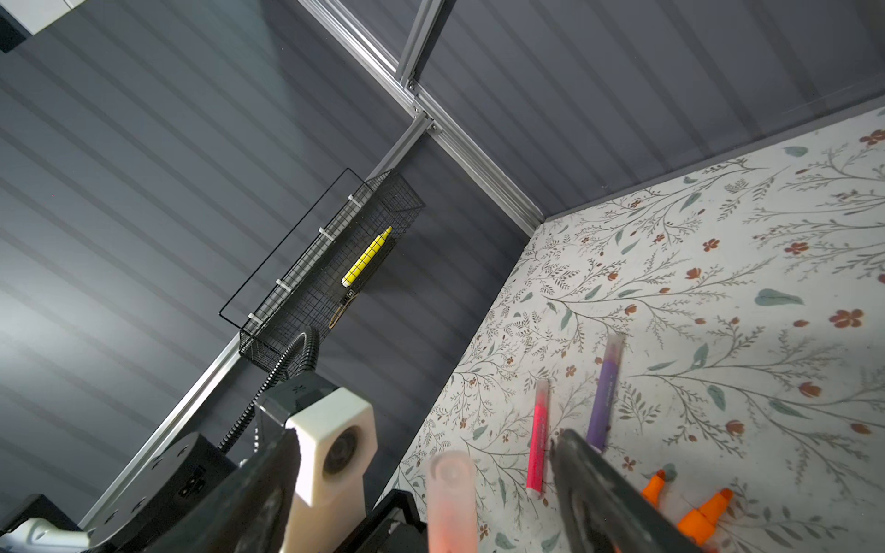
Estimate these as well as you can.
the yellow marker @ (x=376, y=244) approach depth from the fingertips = 418 mm
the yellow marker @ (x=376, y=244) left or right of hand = left
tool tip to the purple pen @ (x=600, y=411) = 306 mm
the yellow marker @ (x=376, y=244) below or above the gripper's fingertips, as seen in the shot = above
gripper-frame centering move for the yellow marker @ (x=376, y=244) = left 92 mm; down 105 mm
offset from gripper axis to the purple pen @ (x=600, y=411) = right 180 mm; down 181 mm
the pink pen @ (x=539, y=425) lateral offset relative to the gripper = right 133 mm
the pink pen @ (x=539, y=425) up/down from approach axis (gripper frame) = down 238 mm
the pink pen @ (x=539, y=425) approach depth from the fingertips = 200 mm
